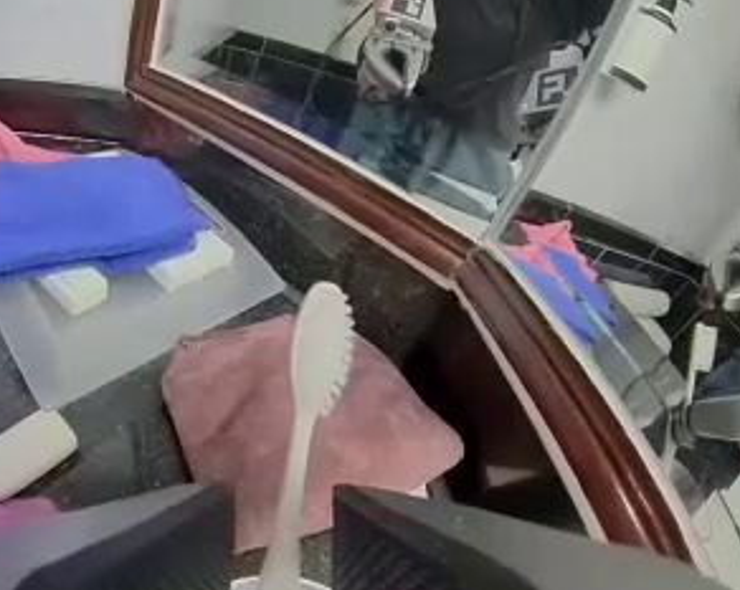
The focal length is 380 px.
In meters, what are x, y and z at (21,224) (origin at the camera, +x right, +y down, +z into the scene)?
(-0.214, -0.046, 0.175)

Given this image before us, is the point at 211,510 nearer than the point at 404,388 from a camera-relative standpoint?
Yes

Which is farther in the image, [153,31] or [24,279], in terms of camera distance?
[153,31]

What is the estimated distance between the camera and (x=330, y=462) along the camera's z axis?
0.638 ft

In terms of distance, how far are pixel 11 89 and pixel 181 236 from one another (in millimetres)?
313

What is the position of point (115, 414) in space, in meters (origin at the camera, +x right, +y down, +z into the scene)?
(-0.147, 0.072, 0.188)

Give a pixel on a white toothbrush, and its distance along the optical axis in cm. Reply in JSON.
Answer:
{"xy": [302, 449], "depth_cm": 11.0}

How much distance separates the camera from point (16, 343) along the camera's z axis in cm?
15.2

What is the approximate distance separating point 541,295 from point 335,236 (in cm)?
15.5

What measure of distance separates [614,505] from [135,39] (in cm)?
51.4

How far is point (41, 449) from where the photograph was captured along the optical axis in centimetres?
14.3

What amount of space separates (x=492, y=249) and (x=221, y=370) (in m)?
0.190

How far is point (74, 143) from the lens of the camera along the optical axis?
342 millimetres

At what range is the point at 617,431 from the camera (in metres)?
0.164

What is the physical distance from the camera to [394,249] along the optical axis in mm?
278

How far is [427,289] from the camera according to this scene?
0.918ft

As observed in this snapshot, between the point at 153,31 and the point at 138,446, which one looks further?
the point at 153,31

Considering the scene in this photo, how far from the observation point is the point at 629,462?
0.155 meters
